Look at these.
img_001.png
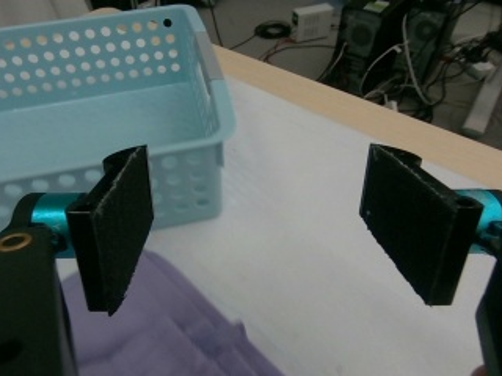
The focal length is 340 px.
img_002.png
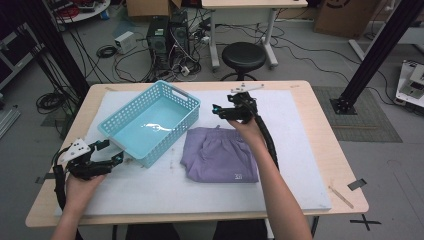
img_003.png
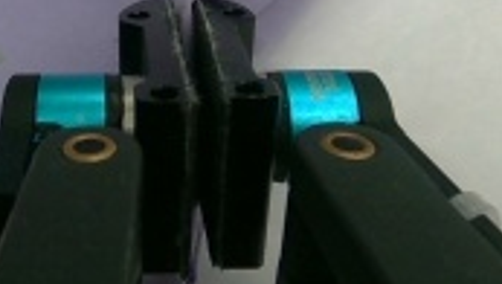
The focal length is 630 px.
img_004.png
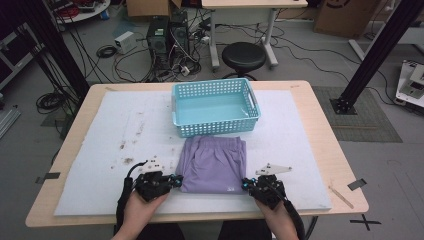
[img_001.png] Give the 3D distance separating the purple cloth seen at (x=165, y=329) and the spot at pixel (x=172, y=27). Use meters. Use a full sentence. The estimated distance from the spot at pixel (x=172, y=27) to the purple cloth seen at (x=165, y=329) is 0.286 m.
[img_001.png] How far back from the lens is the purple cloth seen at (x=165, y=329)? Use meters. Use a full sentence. Looking through the camera, the purple cloth seen at (x=165, y=329) is about 0.198 m away.
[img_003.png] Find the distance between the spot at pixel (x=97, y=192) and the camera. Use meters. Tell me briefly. The spot at pixel (x=97, y=192) sits 0.064 m from the camera.
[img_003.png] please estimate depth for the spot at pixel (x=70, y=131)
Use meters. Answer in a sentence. The distance between the camera and the spot at pixel (x=70, y=131) comes out to 0.073 m.
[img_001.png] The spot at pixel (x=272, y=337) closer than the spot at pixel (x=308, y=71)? yes
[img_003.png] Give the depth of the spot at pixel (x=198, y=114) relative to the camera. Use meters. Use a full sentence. Along the camera's viewing axis, the spot at pixel (x=198, y=114) is 0.094 m out.
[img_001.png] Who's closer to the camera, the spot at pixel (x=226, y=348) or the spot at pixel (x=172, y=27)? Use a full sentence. Between the spot at pixel (x=226, y=348) and the spot at pixel (x=172, y=27), the one closer to the camera is the spot at pixel (x=226, y=348).
